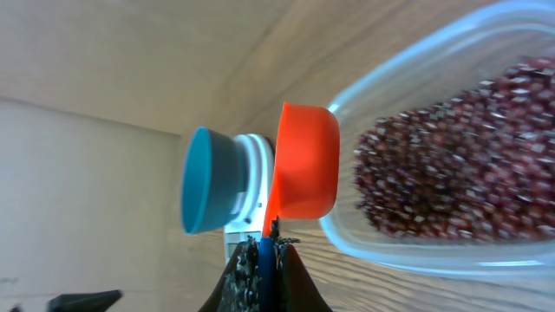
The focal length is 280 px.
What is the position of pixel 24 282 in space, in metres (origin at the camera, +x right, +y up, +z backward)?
(-0.781, -0.398, -0.872)

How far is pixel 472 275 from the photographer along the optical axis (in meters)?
0.123

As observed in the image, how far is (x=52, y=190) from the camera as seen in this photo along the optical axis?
940 millimetres

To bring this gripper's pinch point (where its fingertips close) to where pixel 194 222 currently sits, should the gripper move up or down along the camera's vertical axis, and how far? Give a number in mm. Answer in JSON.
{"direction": "down", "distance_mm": 76}

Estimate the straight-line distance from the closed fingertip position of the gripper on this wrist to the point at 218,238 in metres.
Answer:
0.533

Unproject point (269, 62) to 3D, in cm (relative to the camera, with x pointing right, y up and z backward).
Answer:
(-1.1, 16.8, -51.4)

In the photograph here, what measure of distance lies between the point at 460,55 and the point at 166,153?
1.160m

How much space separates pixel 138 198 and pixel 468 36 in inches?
45.77

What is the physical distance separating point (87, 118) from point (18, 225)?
0.403 meters

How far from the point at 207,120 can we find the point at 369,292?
2.266ft

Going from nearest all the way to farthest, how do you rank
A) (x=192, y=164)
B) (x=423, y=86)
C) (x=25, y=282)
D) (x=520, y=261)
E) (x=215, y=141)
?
(x=520, y=261) → (x=423, y=86) → (x=215, y=141) → (x=192, y=164) → (x=25, y=282)

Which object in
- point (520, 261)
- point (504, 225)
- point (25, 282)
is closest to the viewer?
point (520, 261)

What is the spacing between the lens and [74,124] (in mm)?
995

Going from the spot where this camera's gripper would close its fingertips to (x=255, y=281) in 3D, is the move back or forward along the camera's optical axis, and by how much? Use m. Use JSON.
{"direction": "back", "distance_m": 0.028}

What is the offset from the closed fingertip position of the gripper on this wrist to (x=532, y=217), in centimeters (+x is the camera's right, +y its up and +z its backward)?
(12.4, 0.4, -4.0)

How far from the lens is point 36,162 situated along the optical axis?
92.7 cm

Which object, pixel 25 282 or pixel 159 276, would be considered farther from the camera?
pixel 159 276

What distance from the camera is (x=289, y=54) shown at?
0.451 metres

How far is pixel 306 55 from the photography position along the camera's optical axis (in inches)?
15.82

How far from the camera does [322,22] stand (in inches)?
15.04

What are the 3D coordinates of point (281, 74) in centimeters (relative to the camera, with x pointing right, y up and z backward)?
(1.0, 13.2, -46.1)

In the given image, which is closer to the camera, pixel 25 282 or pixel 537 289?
pixel 537 289

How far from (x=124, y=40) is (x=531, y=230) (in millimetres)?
682

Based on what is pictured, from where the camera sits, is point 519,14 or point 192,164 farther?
point 192,164

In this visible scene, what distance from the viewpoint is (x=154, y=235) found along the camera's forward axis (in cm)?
110.4

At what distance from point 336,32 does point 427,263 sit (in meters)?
0.297

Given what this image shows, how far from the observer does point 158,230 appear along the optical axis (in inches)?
43.88
